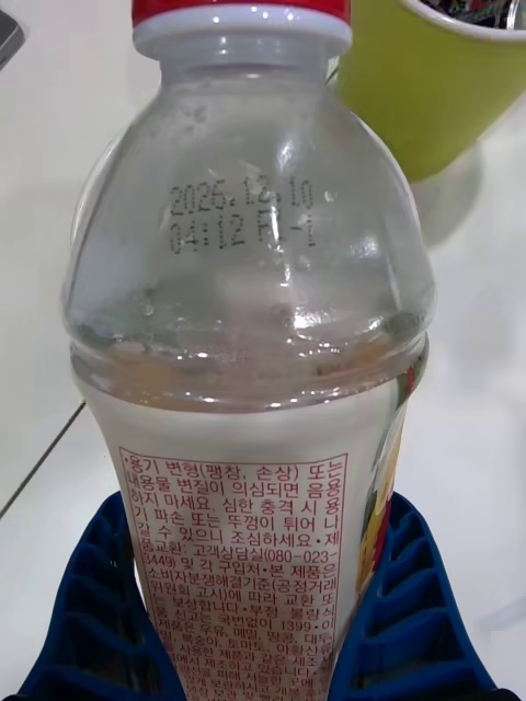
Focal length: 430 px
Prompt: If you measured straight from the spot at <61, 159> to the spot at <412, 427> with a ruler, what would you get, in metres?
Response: 0.489 m

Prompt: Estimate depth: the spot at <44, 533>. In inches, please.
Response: 17.9 in

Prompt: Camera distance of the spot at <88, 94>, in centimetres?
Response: 48.7 cm

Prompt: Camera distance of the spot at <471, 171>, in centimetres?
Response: 48.4 cm

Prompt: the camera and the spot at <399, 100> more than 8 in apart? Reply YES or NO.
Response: YES

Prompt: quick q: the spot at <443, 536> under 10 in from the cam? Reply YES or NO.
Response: NO

